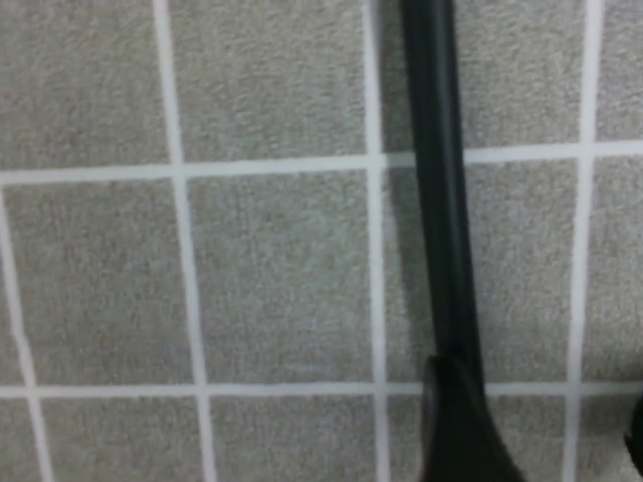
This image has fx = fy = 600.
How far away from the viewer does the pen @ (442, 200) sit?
107 mm
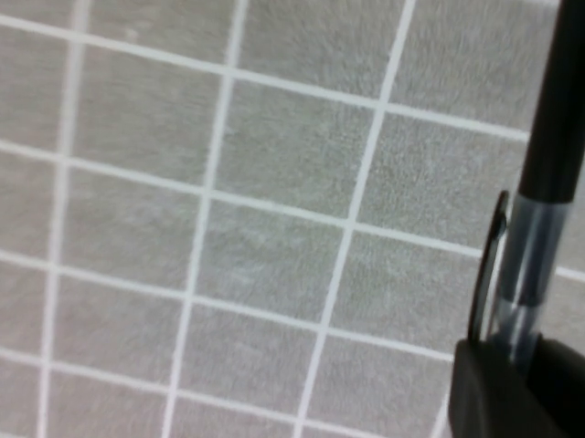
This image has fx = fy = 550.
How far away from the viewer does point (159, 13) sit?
173 mm
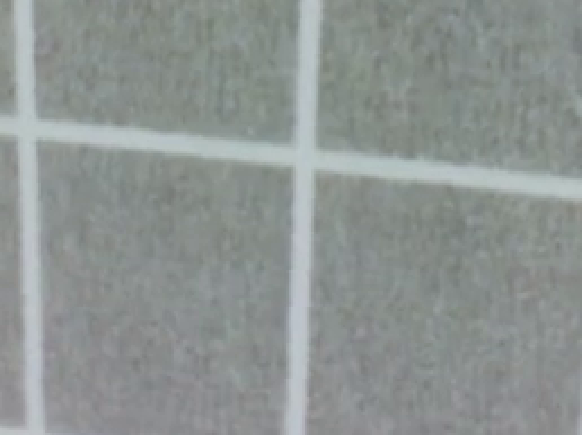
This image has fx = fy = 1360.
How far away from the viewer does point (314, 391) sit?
188 mm
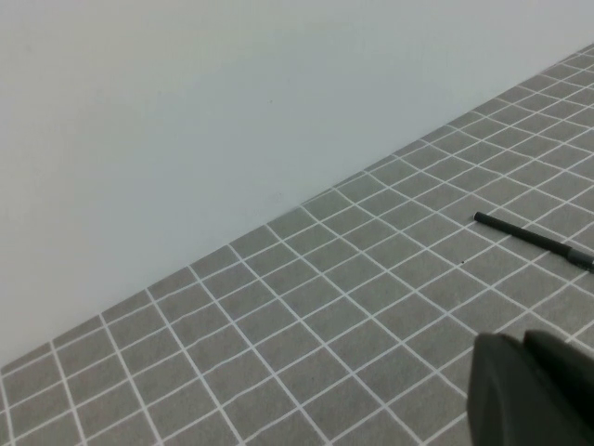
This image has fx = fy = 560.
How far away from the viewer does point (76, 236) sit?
488 mm
